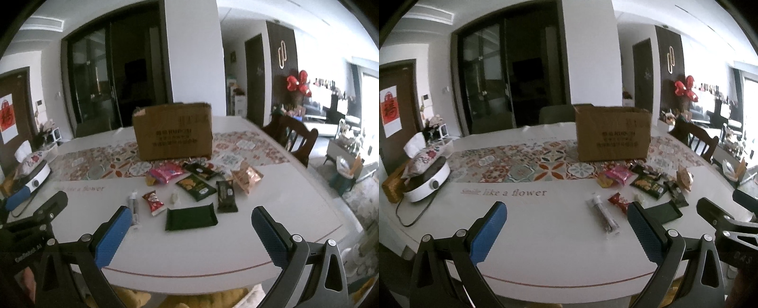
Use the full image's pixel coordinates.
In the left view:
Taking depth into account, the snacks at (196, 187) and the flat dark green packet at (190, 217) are 3.2 inches apart.
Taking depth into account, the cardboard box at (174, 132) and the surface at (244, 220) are 11.5 inches apart.
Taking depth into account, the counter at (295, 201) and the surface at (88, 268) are 13.9 inches apart.
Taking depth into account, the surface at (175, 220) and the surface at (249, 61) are 150.7 inches apart.
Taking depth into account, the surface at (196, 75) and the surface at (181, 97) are 11.9 inches apart.
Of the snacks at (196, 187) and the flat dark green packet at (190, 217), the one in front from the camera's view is the flat dark green packet.
